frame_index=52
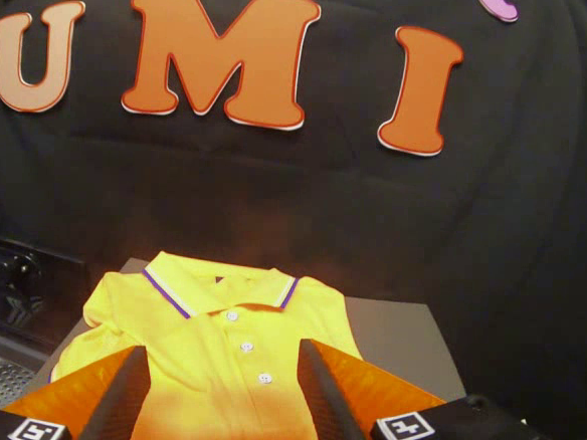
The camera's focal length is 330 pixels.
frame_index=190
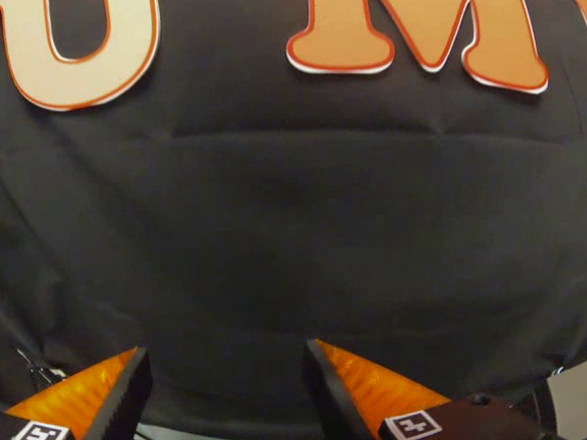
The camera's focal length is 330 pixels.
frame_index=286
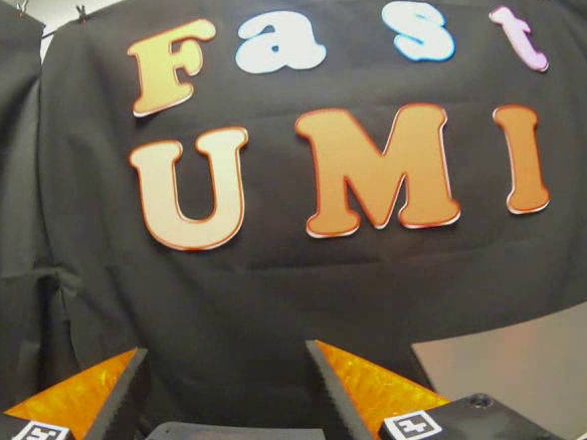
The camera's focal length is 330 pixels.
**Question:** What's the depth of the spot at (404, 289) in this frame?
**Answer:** 26.6 inches

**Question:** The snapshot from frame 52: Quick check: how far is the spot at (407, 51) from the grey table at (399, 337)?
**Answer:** 23.7 inches

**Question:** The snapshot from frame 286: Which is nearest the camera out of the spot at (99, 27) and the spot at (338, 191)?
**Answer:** the spot at (338, 191)

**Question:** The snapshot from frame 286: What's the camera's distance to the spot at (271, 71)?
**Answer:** 28.4 inches

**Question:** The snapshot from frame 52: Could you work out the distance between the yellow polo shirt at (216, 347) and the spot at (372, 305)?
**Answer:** 8.9 inches

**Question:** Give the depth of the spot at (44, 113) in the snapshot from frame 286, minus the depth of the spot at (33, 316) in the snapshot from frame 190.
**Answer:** 6.6 inches

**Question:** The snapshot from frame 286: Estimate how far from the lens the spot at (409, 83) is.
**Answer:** 26.6 inches

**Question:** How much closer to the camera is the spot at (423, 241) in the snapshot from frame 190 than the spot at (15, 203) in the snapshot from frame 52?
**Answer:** 8.4 inches

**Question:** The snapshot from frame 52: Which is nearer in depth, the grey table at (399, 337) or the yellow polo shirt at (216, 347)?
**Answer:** the yellow polo shirt

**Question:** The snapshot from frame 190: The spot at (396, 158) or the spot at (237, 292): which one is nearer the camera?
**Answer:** the spot at (396, 158)

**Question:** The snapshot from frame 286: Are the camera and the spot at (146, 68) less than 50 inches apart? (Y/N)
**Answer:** Y

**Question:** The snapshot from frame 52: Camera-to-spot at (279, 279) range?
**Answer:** 14.8 inches

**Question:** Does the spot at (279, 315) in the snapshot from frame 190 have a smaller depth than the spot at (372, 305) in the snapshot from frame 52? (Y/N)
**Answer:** N

